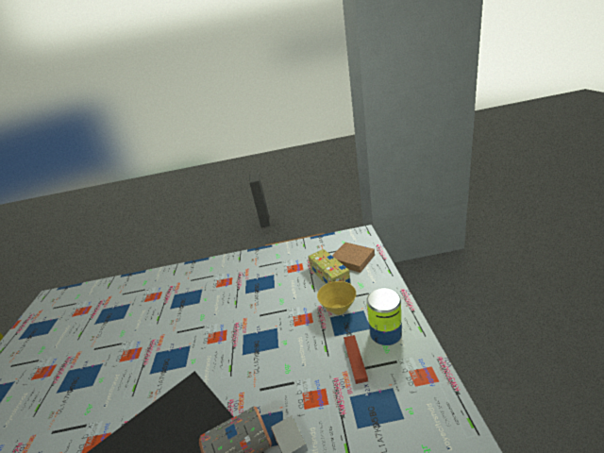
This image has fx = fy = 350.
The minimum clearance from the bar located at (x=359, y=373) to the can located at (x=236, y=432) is 7.8 inches.
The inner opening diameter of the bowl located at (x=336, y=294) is 3.8 inches.
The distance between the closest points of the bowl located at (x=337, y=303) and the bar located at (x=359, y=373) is 2.6 inches.
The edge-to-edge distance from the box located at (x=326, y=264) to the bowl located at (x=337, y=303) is 0.7 inches.
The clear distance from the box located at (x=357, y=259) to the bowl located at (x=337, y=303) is 4.4 inches.
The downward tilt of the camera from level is 30 degrees.
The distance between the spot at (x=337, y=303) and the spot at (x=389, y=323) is 7.9 inches.
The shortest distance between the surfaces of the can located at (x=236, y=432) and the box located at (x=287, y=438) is 0.4 inches.
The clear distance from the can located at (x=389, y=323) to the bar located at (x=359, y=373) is 1.4 inches.
